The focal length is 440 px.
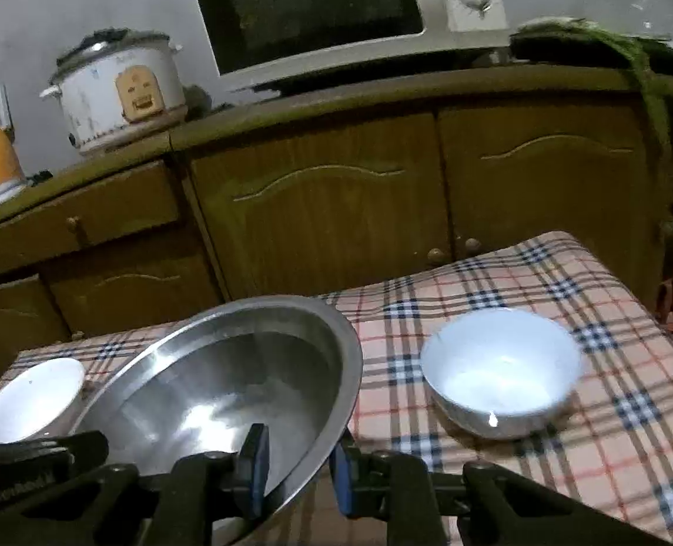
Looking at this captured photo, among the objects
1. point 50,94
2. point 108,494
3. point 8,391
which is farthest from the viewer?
point 50,94

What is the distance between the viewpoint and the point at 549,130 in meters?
0.559

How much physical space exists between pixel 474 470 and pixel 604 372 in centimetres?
34.7

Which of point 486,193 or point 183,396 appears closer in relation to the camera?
point 183,396

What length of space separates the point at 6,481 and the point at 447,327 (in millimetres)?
334

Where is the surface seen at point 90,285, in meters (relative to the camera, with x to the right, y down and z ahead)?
(-0.465, 0.012, 0.744)

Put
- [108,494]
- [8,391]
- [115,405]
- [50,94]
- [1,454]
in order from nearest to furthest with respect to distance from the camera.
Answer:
[108,494], [1,454], [115,405], [8,391], [50,94]

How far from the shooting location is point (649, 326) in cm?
37.8

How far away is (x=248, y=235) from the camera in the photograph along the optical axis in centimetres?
67.5

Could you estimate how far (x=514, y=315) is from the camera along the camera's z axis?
1.184 ft

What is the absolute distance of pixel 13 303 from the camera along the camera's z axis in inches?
30.36

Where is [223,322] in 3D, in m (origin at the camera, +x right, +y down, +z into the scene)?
(-0.057, 0.025, 0.216)

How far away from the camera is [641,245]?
0.616 meters

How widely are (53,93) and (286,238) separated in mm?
610

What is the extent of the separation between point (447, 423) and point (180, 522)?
324mm

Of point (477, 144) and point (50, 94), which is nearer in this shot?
point (477, 144)

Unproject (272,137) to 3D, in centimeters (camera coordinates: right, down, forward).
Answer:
(-8.8, -19.7, 60.6)

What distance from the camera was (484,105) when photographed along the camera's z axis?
21.97 inches

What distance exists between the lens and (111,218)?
653 millimetres

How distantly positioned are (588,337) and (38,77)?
4.806 ft

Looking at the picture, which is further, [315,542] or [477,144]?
[477,144]

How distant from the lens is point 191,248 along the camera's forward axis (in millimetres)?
700

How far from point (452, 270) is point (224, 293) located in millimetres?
379
